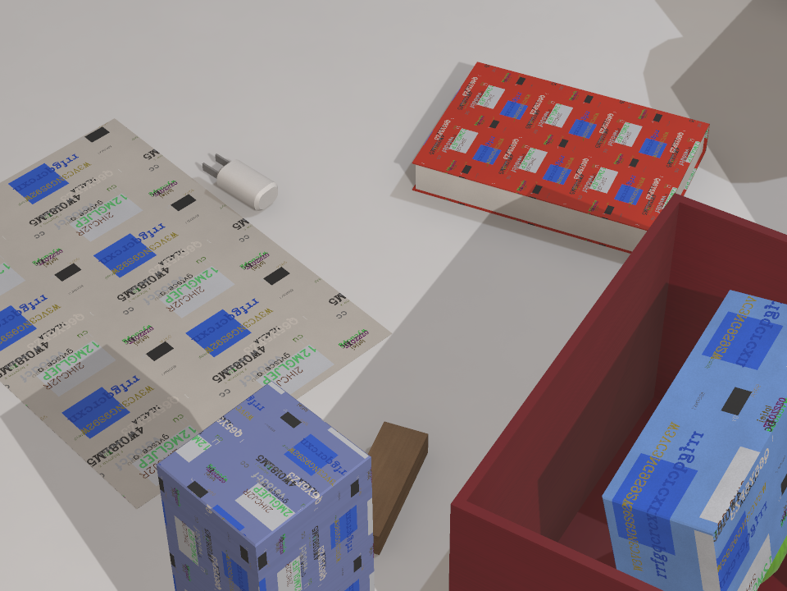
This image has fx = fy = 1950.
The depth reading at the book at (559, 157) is 1.35 m.
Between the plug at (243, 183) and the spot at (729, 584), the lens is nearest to the spot at (729, 584).
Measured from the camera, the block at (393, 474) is 1.16 m away.
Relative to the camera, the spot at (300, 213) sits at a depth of 1.35 m.
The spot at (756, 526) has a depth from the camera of 1.00 m.
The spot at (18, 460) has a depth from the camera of 1.20 m.
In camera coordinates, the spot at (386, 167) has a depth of 1.38 m.
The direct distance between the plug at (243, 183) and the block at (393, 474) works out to 0.28 m.
